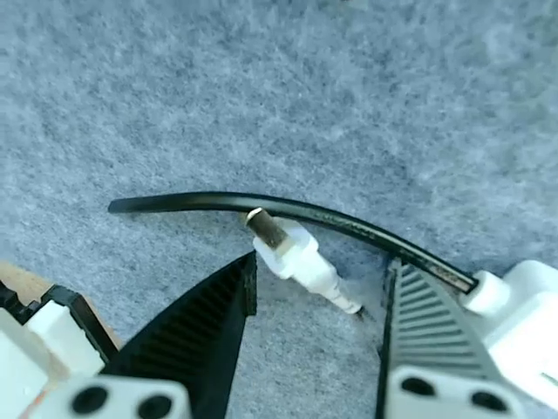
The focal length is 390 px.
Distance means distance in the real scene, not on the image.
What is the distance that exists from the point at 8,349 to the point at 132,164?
0.097m

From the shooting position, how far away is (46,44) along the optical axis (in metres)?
0.129

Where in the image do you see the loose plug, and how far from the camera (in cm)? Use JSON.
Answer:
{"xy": [297, 252], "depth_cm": 12.3}

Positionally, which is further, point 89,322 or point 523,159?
point 89,322

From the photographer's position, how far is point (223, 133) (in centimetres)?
12.3

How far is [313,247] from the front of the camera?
12.4cm

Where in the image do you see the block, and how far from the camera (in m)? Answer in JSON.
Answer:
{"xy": [528, 305], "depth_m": 0.106}

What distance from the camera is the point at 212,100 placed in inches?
4.69

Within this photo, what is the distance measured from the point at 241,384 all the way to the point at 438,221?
12.4 centimetres

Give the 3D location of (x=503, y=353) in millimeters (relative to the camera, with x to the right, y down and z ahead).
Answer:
(65, 42, 114)

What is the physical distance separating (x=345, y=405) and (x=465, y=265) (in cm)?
8.7

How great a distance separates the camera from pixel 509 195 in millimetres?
105

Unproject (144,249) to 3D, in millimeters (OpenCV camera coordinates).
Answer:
(-55, 17, 161)

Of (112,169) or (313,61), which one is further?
(112,169)

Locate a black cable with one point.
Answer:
[331,218]

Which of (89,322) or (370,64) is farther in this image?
(89,322)

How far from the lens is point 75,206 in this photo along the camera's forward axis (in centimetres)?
16.2

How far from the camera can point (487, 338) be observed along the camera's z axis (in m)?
0.115

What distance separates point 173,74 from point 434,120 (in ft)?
0.250

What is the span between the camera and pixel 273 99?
0.113 meters
